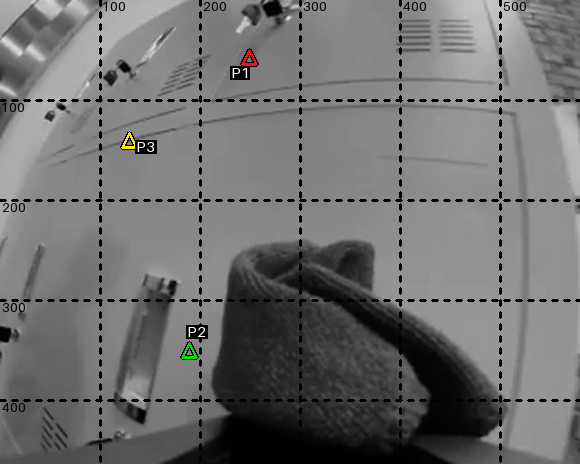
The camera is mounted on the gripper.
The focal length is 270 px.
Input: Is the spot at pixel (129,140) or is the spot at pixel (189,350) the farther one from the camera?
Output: The spot at pixel (129,140)
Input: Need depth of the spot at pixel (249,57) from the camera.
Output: About 28.9 centimetres
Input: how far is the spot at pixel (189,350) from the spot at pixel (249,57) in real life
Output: About 30.0 centimetres
